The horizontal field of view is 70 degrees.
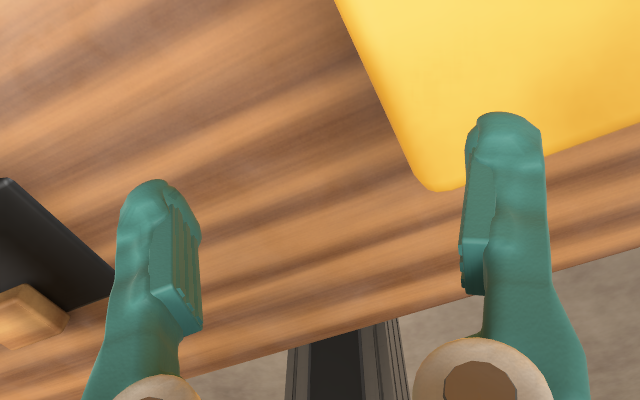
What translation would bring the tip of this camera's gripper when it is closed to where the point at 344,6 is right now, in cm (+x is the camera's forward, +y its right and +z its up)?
(2.0, 0.7, 5.5)

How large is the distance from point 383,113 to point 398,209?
0.251 ft

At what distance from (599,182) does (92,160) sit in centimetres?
33.5

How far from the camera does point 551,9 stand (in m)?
0.138

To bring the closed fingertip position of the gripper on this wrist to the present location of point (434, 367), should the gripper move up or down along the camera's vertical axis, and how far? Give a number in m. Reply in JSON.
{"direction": "down", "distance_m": 0.029}

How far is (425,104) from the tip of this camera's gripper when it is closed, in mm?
57

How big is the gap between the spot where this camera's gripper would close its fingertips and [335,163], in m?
0.178

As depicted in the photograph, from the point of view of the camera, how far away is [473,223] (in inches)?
3.40

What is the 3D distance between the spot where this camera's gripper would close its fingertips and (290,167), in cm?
18.0

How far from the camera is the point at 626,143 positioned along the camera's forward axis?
288 millimetres

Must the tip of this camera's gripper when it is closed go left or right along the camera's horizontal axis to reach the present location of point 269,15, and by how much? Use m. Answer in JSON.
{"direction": "left", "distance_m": 0.027}

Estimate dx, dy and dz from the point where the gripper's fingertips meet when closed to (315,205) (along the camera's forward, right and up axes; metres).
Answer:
(0.198, -0.004, -0.009)

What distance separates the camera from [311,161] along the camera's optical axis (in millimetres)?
299

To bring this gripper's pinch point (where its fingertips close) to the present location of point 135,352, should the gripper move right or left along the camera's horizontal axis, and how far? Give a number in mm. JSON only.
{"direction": "left", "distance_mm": 34}

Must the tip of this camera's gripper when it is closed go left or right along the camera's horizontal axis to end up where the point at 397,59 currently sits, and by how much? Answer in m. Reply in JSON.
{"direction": "right", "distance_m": 0.024}

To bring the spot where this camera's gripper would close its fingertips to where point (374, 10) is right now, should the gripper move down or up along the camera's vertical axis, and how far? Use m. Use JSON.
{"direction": "up", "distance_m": 0.052}

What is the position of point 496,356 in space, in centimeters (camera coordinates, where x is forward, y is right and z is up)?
(6.5, 2.5, -2.2)

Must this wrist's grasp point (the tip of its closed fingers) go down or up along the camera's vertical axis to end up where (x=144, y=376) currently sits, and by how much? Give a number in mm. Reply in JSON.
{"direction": "down", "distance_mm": 36}

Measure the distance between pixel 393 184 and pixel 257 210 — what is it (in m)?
0.096

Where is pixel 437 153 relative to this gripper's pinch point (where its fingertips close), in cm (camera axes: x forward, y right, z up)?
(4.7, 4.3, 1.2)
